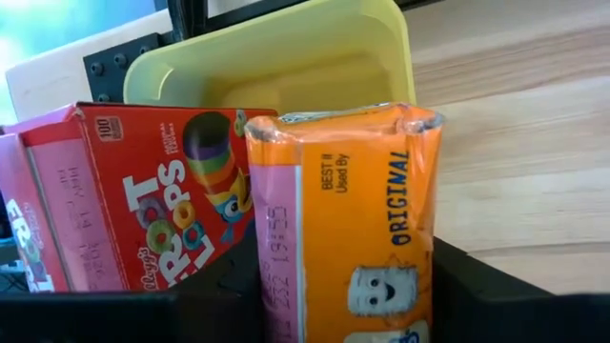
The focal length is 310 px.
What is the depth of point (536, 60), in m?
0.150
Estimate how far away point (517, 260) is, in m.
0.167
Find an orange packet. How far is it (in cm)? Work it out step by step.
Location: (344, 163)
Edges: (256, 222), (433, 222)
Size in the image = 433 - 256 = 177 px
Physical size ≈ 3.6 cm
Distance from the camera = focal length × physical size / size in the image = 310 × 3.6 / 177 = 6.3 cm
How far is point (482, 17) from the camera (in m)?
0.153
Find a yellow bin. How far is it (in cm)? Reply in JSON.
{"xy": [315, 57], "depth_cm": 16.7}
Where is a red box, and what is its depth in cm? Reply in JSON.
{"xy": [126, 177], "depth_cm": 9.0}
